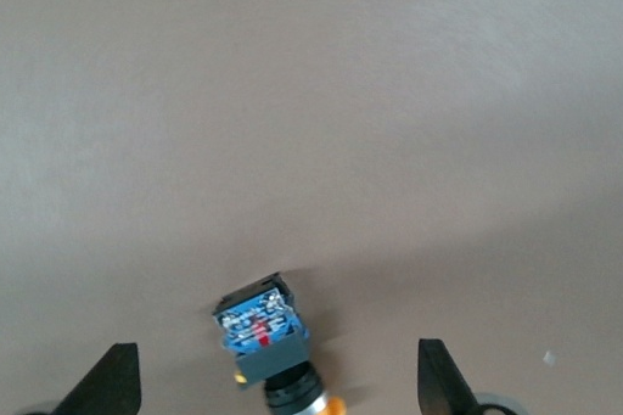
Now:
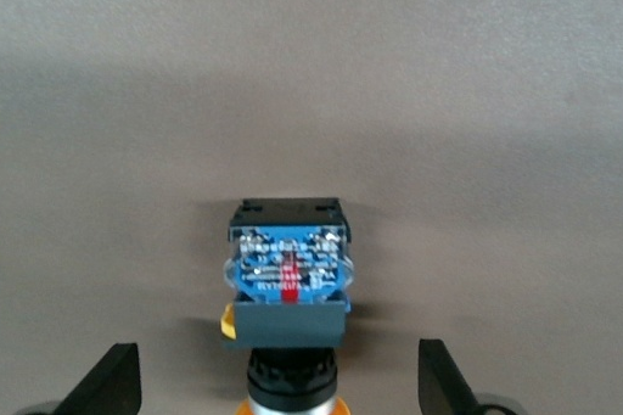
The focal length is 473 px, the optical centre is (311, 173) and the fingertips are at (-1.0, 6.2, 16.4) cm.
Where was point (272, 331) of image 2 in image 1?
[265, 367]
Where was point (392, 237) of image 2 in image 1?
[322, 281]
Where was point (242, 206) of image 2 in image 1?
[221, 301]
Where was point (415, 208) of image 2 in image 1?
[327, 257]
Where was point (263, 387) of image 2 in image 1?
[275, 405]
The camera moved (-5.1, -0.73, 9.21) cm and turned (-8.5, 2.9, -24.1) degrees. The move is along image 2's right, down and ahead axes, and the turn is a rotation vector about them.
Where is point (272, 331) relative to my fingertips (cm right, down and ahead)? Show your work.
Same point in image 1: (265, 367)
Lens distortion: small
With the camera's turn undone = (265, 367) rotated by (8.5, -2.9, 24.1) degrees = (185, 254)
Disparity in x = 185 − 272 = -87 px
Pixels from centre = 185 − 311 = -126 px
Depth = (focal length × move right − pixels from centre × move ahead) / disparity = (473 × (-5.1) − (-126) × 9.21) / (-87) = (-2412.3 − (-1160.46)) / (-87) = -1251.84 / (-87) = 14.4 cm
Right of the camera = (x − centre x) × depth / focal length = (272 − 311) × 14.4 / 473 = -1.2 cm
Down from the camera = (y − centre y) × depth / focal length = (331 − 173) × 14.4 / 473 = 4.8 cm
Offset = (right, down, depth) − fingertips = (-1.2, 4.8, 14.4) − (-1.0, 6.2, 16.4) = (-0.2, -1.4, -2.0) cm
Is that point where the fingertips would close? maybe
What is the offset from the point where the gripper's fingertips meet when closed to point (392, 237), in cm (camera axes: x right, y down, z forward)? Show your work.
Same point in image 1: (322, 281)
Lens distortion: small
With the camera's turn undone = (322, 281) rotated by (8.5, -2.9, 24.1) degrees = (269, 202)
Disparity in x = 269 − 392 = -123 px
Pixels from centre = 269 − 311 = -42 px
Depth = (focal length × move right − pixels from centre × move ahead) / disparity = (473 × (-5.1) − (-42) × 9.21) / (-123) = (-2412.3 − (-386.82)) / (-123) = -2025.48 / (-123) = 16.5 cm
Right of the camera = (x − centre x) × depth / focal length = (392 − 311) × 16.5 / 473 = 2.8 cm
Down from the camera = (y − centre y) × depth / focal length = (237 − 173) × 16.5 / 473 = 2.2 cm
Offset = (right, down, depth) − fingertips = (2.8, 2.2, 16.5) − (-1.0, 6.2, 16.4) = (3.8, -4.0, 0.1) cm
Is that point where the fingertips would close? no
